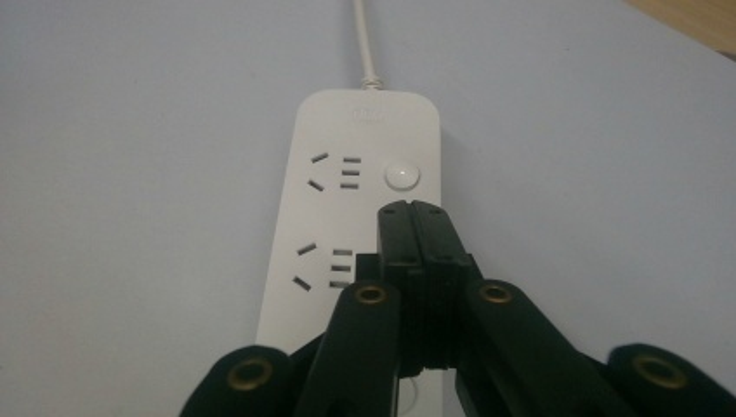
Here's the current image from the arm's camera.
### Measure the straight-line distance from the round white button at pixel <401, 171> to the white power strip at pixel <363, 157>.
18 millimeters

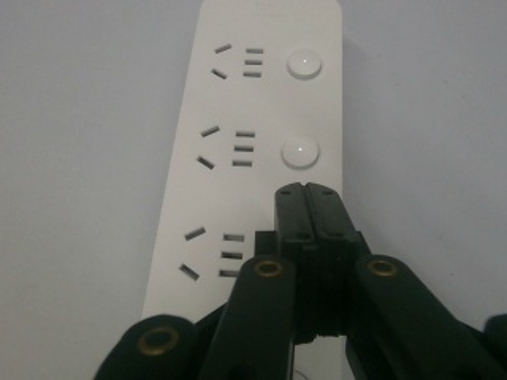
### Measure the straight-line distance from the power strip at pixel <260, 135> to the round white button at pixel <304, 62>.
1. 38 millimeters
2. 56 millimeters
1

